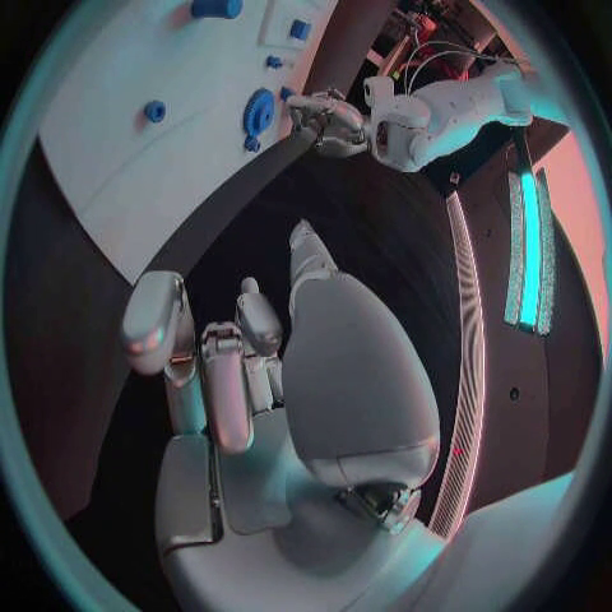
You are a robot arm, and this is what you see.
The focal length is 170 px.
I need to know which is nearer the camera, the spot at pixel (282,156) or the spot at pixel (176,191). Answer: the spot at pixel (176,191)
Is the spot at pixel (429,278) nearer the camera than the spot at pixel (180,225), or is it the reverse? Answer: the spot at pixel (180,225)
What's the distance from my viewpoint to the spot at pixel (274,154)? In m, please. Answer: about 0.355m
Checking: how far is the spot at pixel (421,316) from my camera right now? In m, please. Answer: about 0.922m
